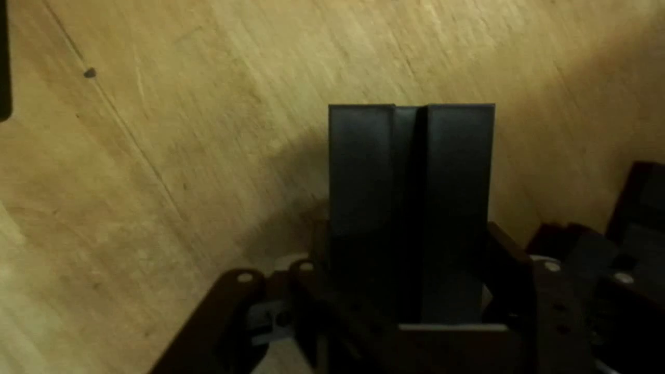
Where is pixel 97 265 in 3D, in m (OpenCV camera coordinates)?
(-0.135, 0.044, 0.217)

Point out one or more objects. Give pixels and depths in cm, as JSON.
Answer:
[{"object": "grooved black bar", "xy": [460, 167], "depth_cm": 15.0}]

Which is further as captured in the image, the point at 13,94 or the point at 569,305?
the point at 13,94

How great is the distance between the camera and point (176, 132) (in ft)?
0.700

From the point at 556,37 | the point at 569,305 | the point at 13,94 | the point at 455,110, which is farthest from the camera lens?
the point at 556,37

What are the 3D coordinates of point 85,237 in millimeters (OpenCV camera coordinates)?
(-140, 27, 215)

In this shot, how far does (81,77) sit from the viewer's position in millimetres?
207

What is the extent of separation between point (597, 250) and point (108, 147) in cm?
27.2

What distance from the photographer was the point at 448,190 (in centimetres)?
15.1

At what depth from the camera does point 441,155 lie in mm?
149

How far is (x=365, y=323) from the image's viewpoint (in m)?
0.088

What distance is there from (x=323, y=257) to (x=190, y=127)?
0.127 meters

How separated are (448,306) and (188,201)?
0.490 ft

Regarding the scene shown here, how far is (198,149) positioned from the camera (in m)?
0.215

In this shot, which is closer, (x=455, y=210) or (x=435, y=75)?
(x=455, y=210)

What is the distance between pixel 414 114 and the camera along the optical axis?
0.509 feet

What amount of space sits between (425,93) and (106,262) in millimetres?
208

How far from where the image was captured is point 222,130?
8.47 inches
